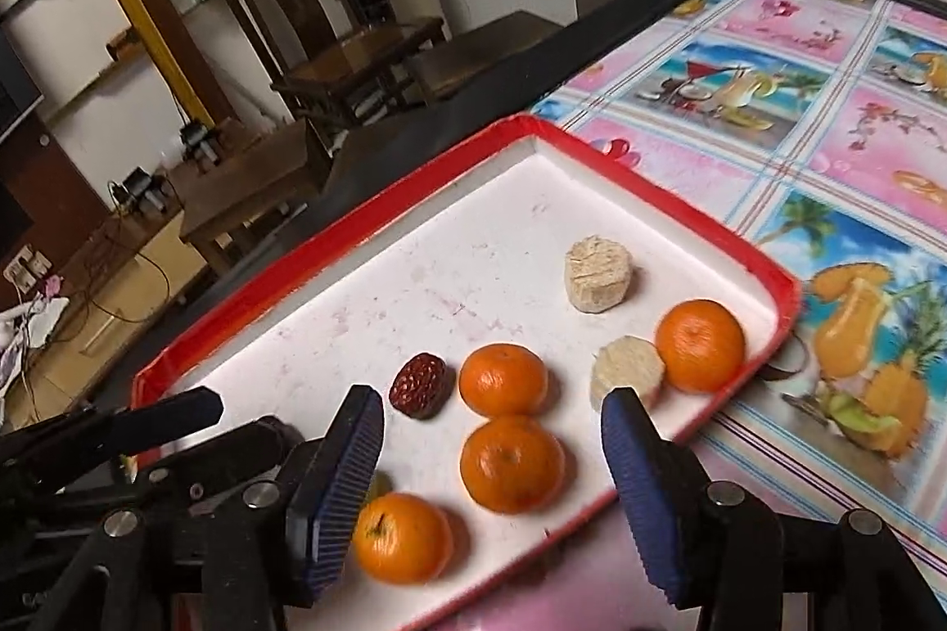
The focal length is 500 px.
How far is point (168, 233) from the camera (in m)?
1.39
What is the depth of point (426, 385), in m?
0.21
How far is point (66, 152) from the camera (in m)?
1.36
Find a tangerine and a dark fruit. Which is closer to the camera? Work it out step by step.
Tangerine: pixel (701, 341), depth ≈ 17.1 cm
Dark fruit: pixel (418, 389), depth ≈ 20.6 cm
Compare the depths: 17.1 < 20.6
Closer: tangerine
